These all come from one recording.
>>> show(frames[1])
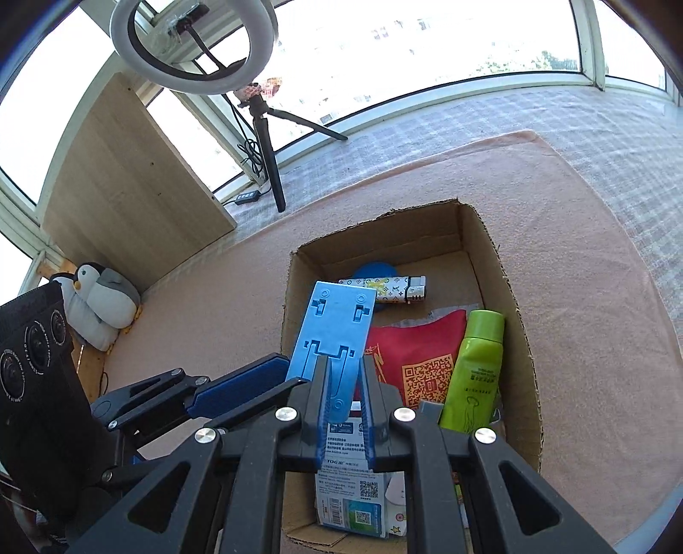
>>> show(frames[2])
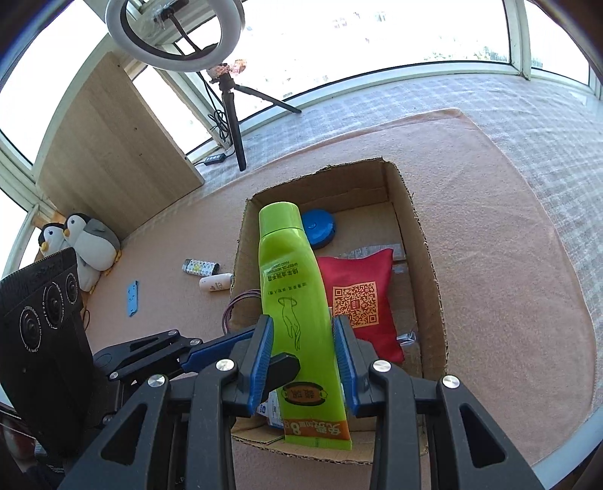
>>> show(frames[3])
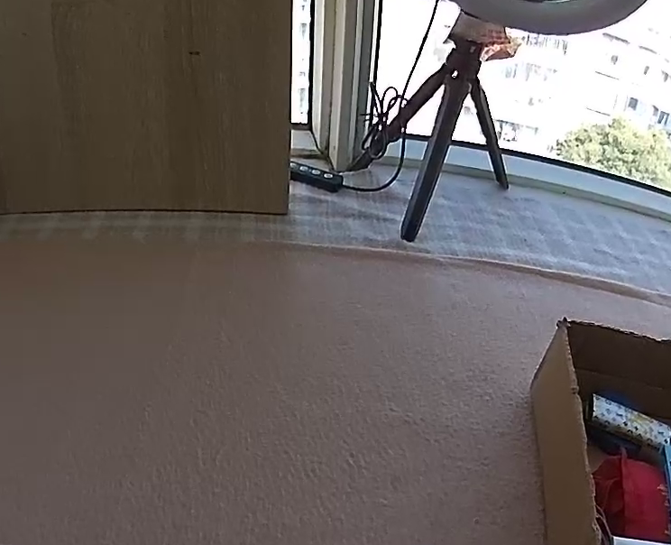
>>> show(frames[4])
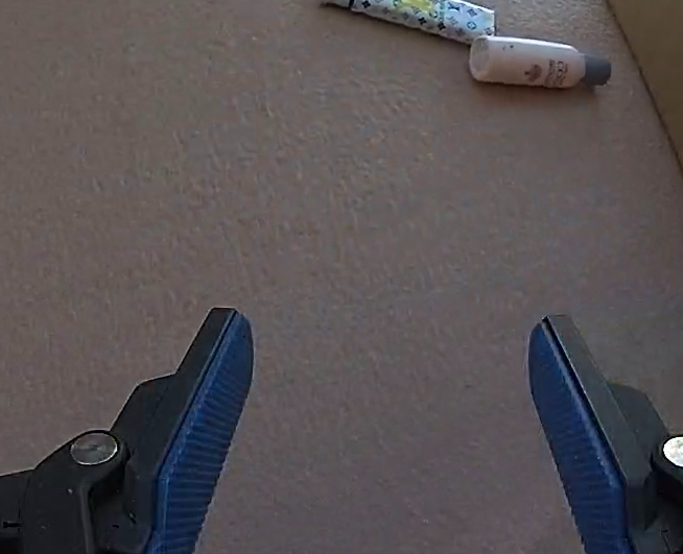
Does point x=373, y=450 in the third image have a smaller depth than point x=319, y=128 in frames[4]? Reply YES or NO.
NO
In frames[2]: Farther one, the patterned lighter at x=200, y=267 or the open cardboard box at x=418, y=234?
the patterned lighter
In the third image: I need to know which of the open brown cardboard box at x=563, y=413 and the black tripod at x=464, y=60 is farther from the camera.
the black tripod
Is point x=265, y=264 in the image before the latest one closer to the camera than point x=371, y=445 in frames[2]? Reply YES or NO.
NO
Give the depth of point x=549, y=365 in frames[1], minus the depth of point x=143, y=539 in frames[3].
-0.093 meters
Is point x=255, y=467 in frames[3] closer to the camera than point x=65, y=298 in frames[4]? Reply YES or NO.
NO
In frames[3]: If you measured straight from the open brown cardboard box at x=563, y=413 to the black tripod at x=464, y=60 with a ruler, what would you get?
0.338 meters
